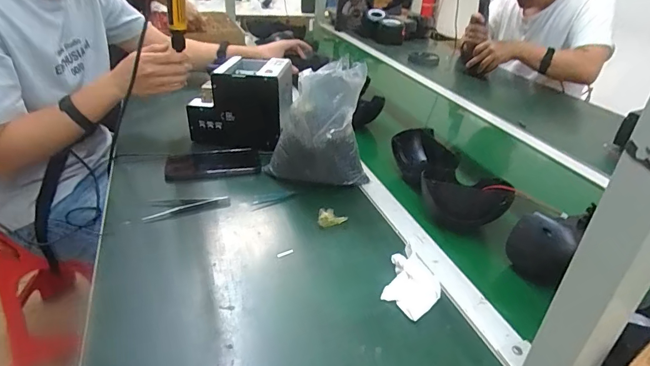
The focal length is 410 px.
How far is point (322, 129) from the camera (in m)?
0.624
